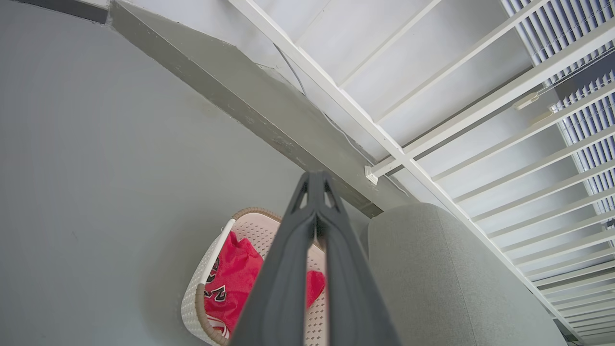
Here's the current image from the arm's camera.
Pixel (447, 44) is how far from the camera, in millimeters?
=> 855 millimeters
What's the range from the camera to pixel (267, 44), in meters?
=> 0.869 meters
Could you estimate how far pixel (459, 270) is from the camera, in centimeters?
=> 50.5 centimeters
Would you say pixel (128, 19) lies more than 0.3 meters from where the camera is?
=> yes
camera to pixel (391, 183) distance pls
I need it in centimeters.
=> 116.6 centimeters
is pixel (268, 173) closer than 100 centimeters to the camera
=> yes
